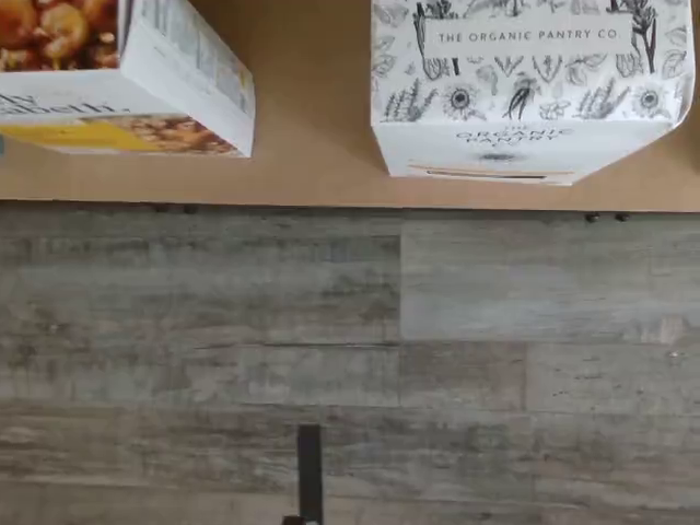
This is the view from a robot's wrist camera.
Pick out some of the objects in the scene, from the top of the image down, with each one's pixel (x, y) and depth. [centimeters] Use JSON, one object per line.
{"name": "white yellow food box", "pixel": [150, 77], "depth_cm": 27.8}
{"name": "white patterned box", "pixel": [552, 92], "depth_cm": 25.4}

